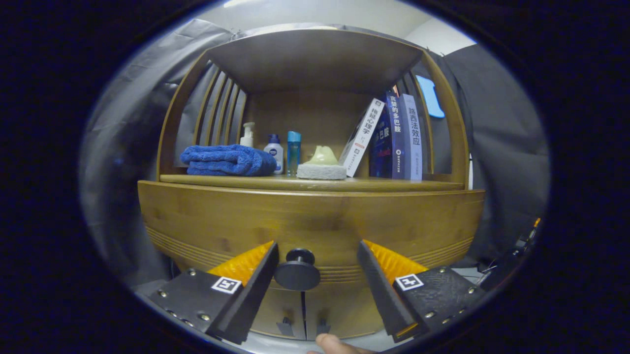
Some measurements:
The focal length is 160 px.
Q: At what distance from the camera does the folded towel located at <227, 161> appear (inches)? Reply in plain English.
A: Somewhere near 9.4 inches.
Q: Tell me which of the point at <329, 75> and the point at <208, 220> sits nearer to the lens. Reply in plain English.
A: the point at <208, 220>
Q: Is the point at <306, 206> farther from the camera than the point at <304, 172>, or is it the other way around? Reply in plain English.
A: The point at <304, 172> is further.
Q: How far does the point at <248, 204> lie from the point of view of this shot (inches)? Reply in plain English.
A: 6.0 inches.
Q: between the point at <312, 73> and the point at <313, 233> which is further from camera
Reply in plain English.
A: My answer is the point at <312, 73>.
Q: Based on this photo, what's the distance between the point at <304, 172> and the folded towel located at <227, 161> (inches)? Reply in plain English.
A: Just about 5.5 inches.
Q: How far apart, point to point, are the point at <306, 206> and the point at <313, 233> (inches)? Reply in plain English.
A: Roughly 1.3 inches in a straight line.
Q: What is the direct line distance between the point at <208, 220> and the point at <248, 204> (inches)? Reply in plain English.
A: 2.4 inches or so.
